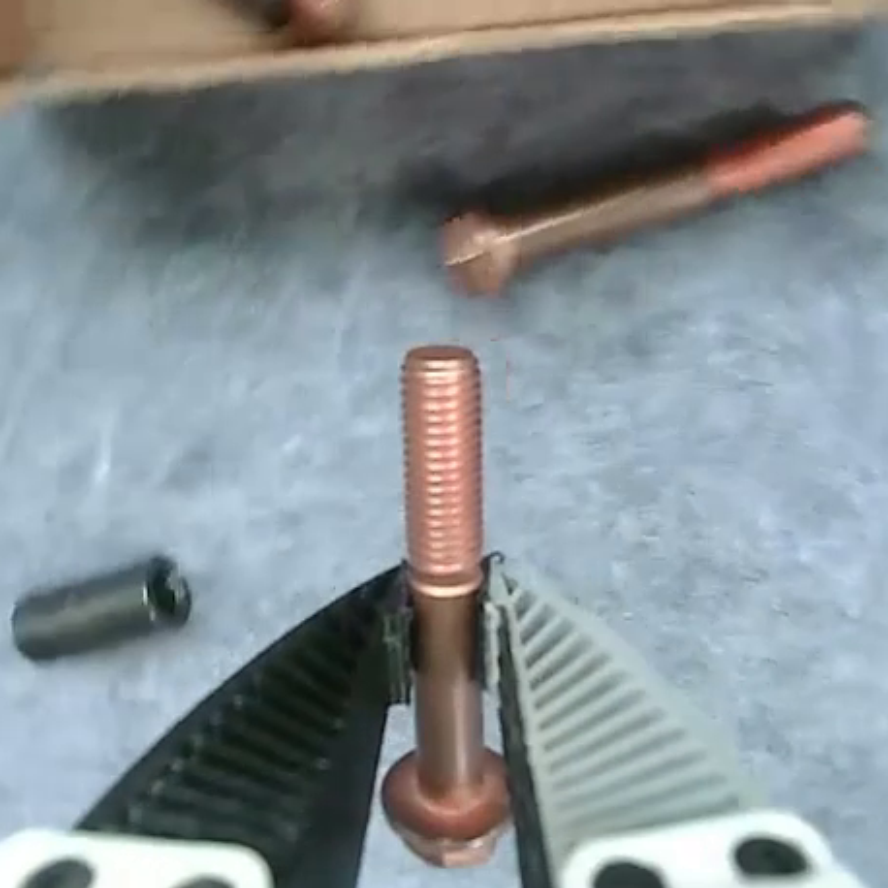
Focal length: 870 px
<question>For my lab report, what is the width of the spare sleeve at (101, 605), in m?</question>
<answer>~0.016m.</answer>
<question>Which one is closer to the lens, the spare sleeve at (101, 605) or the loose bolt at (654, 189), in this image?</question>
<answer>The loose bolt.</answer>
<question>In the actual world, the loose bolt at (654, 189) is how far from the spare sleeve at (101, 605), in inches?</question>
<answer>~5.6in.</answer>
